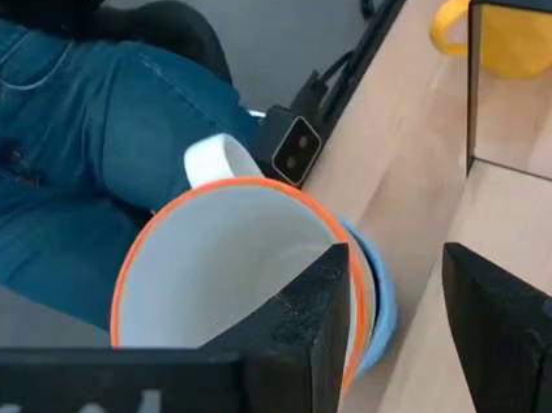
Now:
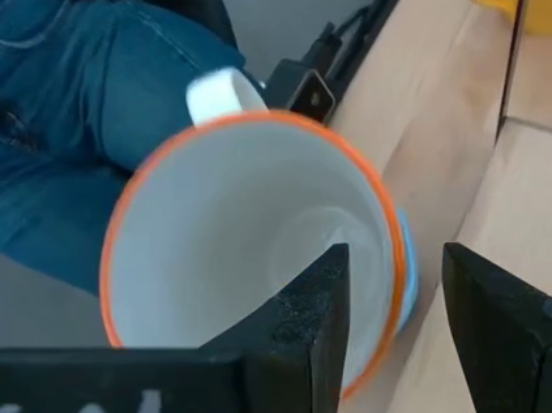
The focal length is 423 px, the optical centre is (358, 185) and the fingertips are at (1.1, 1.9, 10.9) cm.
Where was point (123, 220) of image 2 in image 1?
[134, 260]
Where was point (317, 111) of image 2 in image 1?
[304, 152]
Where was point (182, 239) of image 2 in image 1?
[182, 281]
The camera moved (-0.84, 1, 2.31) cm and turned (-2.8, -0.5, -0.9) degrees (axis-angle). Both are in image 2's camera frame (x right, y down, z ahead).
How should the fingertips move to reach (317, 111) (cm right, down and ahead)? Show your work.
Same point in image 1: (304, 152)
Lens distortion: small
Corrected for the turn = (304, 152) rotated by (2.8, 0.5, 0.9) degrees = (308, 130)
Shift in y = 130 - 111 = 19 px
Pixels from centre = 130 - 185 = -55 px
Depth = (focal length · move down - pixels from centre · move ahead) / shift = (423 · 1 - (-55) · 2.31) / 19 = (423 - (-127.05)) / 19 = 550.05 / 19 = 28.9 cm
Right of the camera = (x - centre x) · depth / focal length = (317 - 358) · 28.9 / 423 = -2.8 cm
Down from the camera = (y - centre y) · depth / focal length = (111 - 185) · 28.9 / 423 = -5.1 cm
From the fingertips = (right, down, depth) - fingertips = (-2.8, -5.1, 28.9) - (1.1, 1.9, 10.9) = (-3.9, -7.0, 18.0) cm
Between the fingers? no
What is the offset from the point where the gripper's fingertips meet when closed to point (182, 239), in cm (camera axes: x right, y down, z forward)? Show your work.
Same point in image 1: (182, 281)
Lens distortion: small, but the point shifts too little to triangulate reliably
Depth ≈ 13.0 cm
Right of the camera = (x - centre x) · depth / focal length = (182 - 358) · 13.0 / 423 = -5.4 cm
Down from the camera = (y - centre y) · depth / focal length = (239 - 185) · 13.0 / 423 = 1.7 cm
From the fingertips = (right, down, depth) - fingertips = (-5.4, 1.7, 13.0) - (1.1, 1.9, 10.9) = (-6.5, -0.2, 2.1) cm
Between the fingers? no
